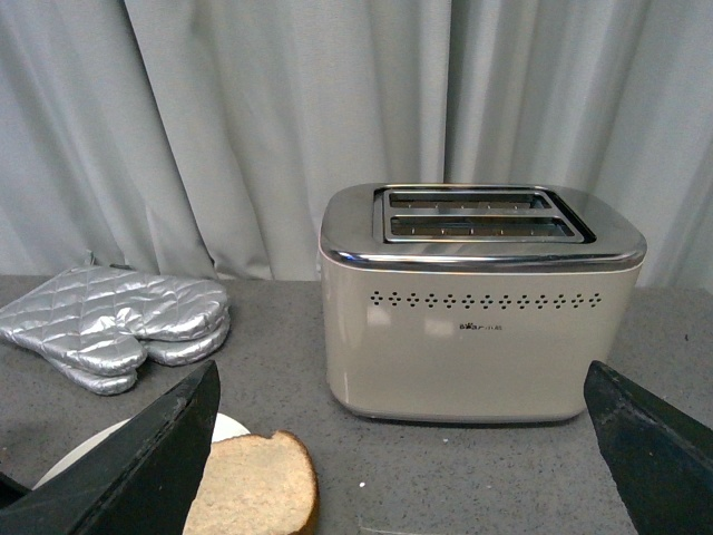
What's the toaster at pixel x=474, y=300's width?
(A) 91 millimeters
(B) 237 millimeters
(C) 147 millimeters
(B) 237 millimeters

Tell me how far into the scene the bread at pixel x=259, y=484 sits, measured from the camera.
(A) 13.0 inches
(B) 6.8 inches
(A) 13.0 inches

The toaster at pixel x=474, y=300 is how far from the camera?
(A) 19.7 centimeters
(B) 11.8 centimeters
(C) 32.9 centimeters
(C) 32.9 centimeters

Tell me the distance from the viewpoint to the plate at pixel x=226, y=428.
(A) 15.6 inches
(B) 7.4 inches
(A) 15.6 inches

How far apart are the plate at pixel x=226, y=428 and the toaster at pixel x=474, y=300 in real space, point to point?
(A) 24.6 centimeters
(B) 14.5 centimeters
(A) 24.6 centimeters

